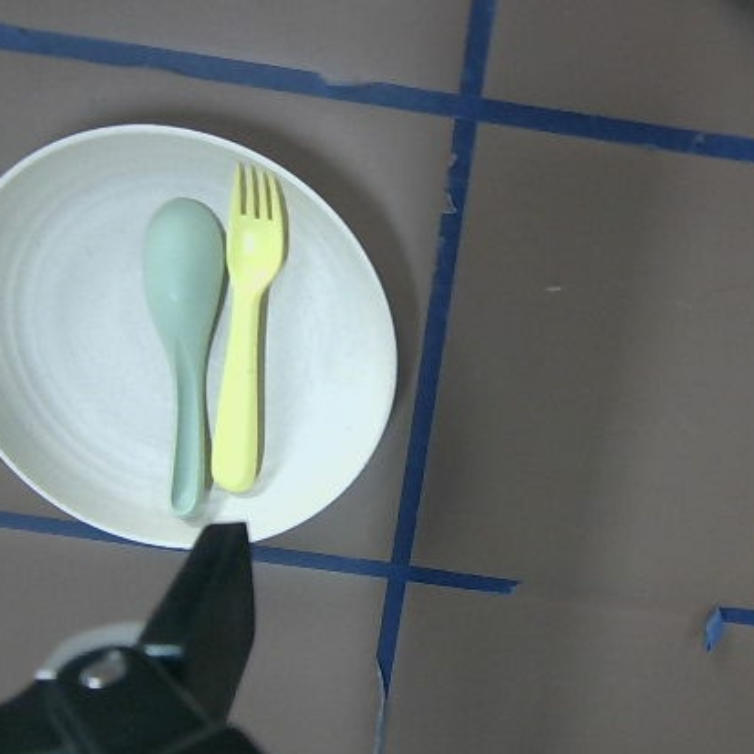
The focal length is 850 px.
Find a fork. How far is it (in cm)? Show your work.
Pixel: (256, 230)
Edges: (239, 492), (261, 168)
Size in pixels = √((261 − 239)² + (492 − 168)²) = 325 px
Real size ≈ 15.4 cm
Depth = focal length × real size ÷ size in pixels = 850 × 15.4 ÷ 325 = 40.3 cm
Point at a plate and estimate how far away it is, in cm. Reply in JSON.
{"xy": [57, 358], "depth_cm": 39.8}
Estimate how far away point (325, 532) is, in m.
0.435
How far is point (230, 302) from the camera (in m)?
0.390
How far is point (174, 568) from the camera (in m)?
0.443
